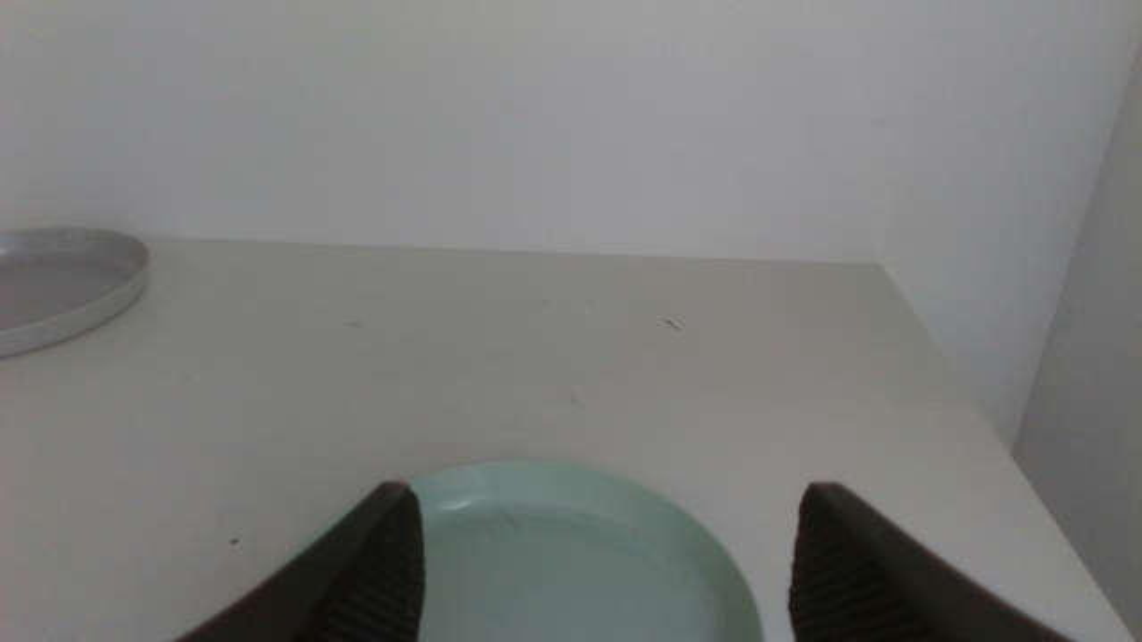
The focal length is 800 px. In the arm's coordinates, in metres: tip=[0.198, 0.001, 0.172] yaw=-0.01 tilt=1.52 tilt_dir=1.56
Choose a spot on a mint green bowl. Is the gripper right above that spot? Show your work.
Mint green bowl: at (571, 562)
Spot straight below the gripper: below the picture
Error right in the picture ≈ -0.011 m
Error up in the picture ≈ 0.176 m
Picture right, in the arm's axes = (cos(yaw), sin(yaw)) = (cos(-0.01), sin(-0.01)) = (1.000, -0.010)
Picture up, in the arm's axes = (-sin(yaw), cos(yaw)) = (0.010, 1.000)
Move = error right · picture right + error up · picture up = -0.011 · (1.000, -0.010) + 0.176 · (0.010, 1.000) = (-0.009, 0.176) m
Target = tip + move = (0.198, 0.001) + (-0.009, 0.176) = (0.189, 0.177) m
Length of the move = √((-0.009)² + 0.176²) = 0.176 m
Lined up (within 0.02 m)? 0.176 ≥ 0.02, so no
